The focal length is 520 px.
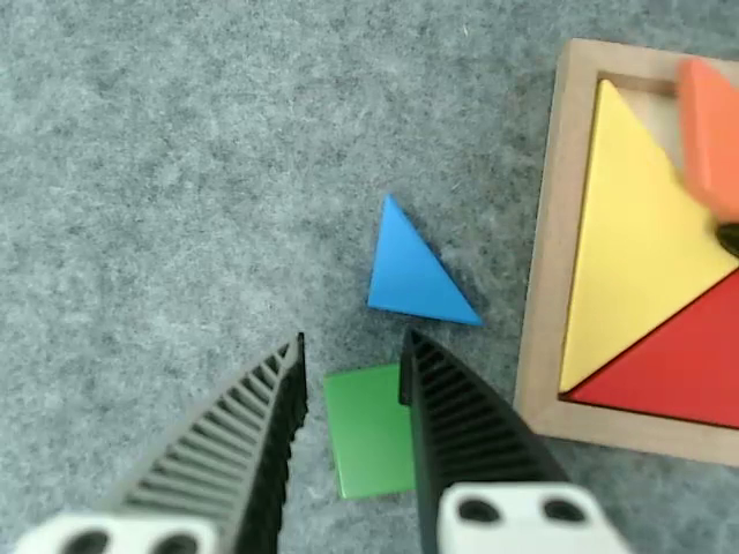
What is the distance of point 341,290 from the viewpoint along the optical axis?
0.537 ft

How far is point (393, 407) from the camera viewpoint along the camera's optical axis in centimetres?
15.0

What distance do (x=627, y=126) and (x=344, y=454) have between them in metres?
0.13

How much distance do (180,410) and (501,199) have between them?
120 millimetres

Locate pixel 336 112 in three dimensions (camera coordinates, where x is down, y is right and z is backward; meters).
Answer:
(-0.053, -0.010, -0.170)

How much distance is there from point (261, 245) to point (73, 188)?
0.06m

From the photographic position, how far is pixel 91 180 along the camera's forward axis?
0.546 ft

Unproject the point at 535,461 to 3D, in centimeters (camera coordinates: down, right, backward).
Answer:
(3.0, 2.8, -8.6)

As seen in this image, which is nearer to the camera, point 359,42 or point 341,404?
point 341,404

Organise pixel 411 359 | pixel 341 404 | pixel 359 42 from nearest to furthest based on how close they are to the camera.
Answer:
pixel 411 359
pixel 341 404
pixel 359 42

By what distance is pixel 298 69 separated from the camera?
17.2cm

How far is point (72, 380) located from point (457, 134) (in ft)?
0.47

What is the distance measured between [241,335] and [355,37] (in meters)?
0.10

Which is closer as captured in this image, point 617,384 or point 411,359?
point 411,359

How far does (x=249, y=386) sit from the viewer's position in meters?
0.11

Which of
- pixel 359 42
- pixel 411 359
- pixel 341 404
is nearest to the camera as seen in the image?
pixel 411 359

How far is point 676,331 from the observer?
15.3cm

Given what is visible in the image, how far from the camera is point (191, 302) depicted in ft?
0.54

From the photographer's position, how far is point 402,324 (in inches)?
6.42

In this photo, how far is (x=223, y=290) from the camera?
0.16m

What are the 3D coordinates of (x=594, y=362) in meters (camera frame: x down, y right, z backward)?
(0.025, 0.066, -0.152)

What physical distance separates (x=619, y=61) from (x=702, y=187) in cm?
4.7

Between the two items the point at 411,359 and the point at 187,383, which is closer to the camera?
the point at 411,359
